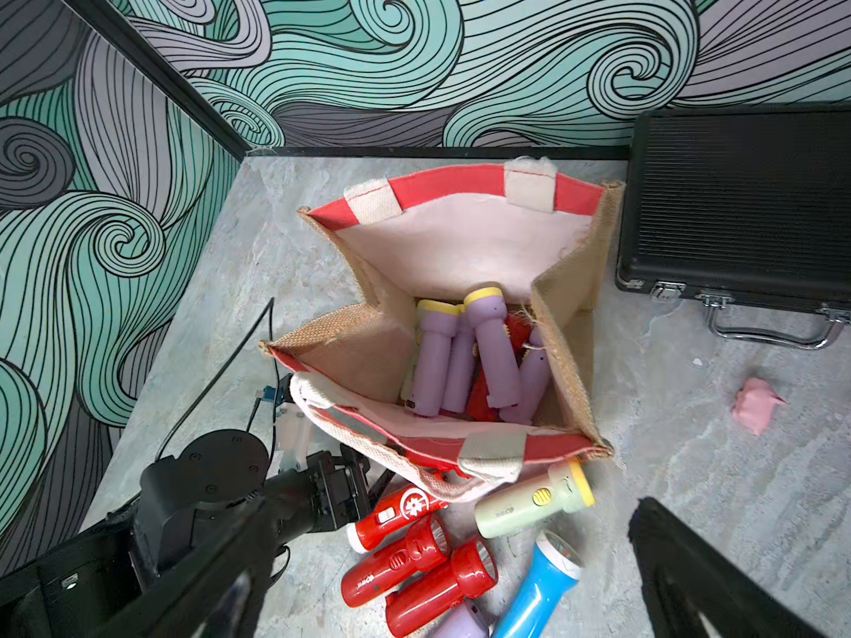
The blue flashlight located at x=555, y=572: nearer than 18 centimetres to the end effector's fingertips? No.
